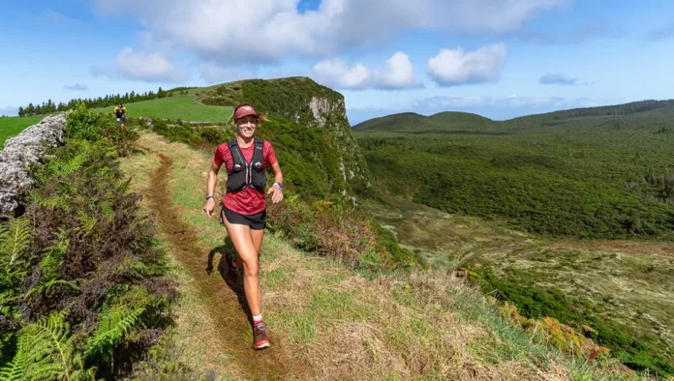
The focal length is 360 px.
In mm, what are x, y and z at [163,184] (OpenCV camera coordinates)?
(-5875, -213, 12031)

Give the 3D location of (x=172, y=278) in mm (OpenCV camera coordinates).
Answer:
(-2572, 1389, 5578)

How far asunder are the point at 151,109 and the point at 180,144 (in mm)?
20180

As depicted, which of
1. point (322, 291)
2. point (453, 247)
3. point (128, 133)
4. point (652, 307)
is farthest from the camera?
point (453, 247)

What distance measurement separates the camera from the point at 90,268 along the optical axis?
14.7 ft

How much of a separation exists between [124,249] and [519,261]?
7490cm

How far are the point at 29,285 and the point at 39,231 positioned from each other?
1048 mm

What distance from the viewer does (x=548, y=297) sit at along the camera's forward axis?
4834 cm

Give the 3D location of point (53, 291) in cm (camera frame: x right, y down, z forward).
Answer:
(-295, 105, 371)

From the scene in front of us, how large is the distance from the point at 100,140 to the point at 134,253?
1066 cm

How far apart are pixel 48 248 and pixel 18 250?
0.89 feet

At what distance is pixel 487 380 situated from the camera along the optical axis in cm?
375

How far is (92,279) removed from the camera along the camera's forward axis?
3.97m

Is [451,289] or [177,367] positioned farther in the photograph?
[451,289]

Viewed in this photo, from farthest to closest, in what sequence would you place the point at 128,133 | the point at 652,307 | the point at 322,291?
the point at 652,307, the point at 128,133, the point at 322,291

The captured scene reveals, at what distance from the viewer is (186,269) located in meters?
6.55

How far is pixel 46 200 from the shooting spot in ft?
18.1

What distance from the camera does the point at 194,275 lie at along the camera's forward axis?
252 inches

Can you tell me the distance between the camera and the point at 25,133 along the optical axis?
1069cm

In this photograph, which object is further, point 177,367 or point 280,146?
point 280,146

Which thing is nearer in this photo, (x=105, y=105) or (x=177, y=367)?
(x=177, y=367)

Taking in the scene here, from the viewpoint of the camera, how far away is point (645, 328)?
43562 mm

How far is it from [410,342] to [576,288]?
64515mm
